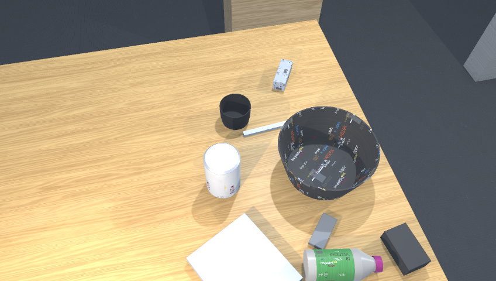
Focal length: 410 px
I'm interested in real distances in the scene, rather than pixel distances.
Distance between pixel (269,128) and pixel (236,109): 0.099 metres
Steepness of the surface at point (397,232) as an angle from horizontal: 0 deg
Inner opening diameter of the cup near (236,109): 0.071 metres
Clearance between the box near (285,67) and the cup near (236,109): 0.102 metres
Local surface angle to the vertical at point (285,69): 90 deg
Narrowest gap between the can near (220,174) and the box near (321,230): 0.181 metres
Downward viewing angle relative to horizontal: 55 deg
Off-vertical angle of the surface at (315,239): 90 deg
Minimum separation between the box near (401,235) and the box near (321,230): 0.091 metres
